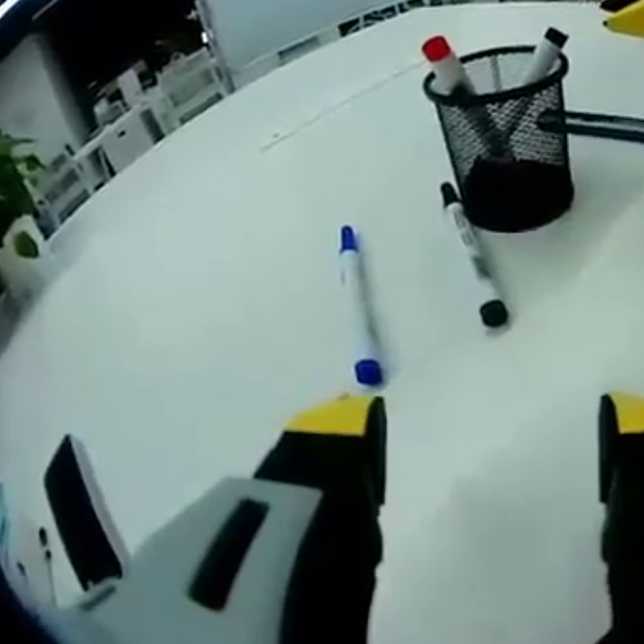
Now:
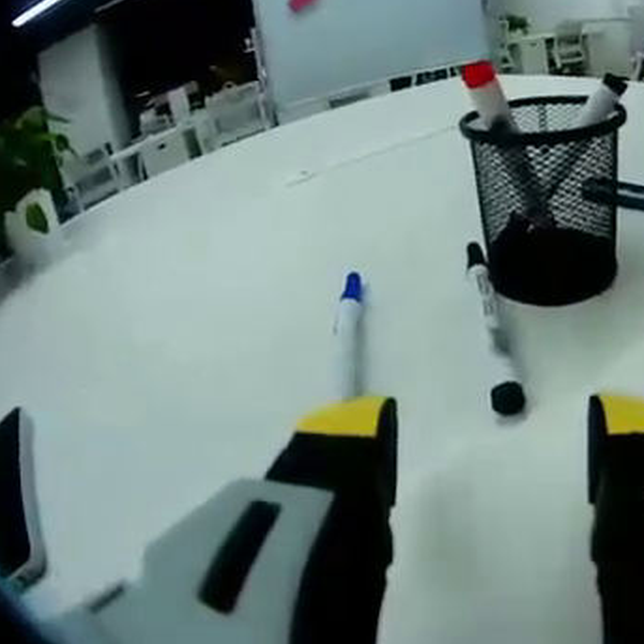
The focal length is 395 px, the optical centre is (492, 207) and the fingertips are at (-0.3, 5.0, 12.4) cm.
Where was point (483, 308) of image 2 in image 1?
[463, 240]
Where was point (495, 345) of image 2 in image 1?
[478, 271]
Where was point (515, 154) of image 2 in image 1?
[475, 112]
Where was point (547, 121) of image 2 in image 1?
[499, 72]
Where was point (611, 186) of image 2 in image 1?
[561, 116]
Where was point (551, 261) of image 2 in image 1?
[515, 192]
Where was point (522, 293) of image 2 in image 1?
[494, 223]
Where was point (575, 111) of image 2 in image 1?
[524, 62]
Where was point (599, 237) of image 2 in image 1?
[555, 165]
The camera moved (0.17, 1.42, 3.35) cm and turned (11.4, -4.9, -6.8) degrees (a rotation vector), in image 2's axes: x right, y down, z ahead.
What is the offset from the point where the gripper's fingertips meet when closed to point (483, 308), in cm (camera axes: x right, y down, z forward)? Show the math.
Match in image 1: (463, 240)
Lens distortion: too large to triangulate
Estimated depth ≈ 19.5 cm
Right of the camera = (x − centre x) × depth / focal length = (483 − 492) × 19.5 / 395 = -0.4 cm
Down from the camera = (y − centre y) × depth / focal length = (308 − 207) × 19.5 / 395 = 5.0 cm
From the fingertips = (right, down, depth) − fingertips = (-0.4, 5.0, 19.5) − (-0.3, 5.0, 12.4) = (-0.1, 0.0, 7.1) cm
Between the fingers? no
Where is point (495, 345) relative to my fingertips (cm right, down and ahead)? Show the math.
Match in image 1: (478, 271)
Lens distortion: too large to triangulate
Estimated depth ≈ 17.1 cm
Right of the camera ≈ 0.1 cm
Down from the camera ≈ 6.3 cm
From the fingertips = (right, down, depth) − fingertips = (0.1, 6.3, 17.1) − (-0.3, 5.0, 12.4) = (0.4, 1.3, 4.7) cm
Between the fingers? no
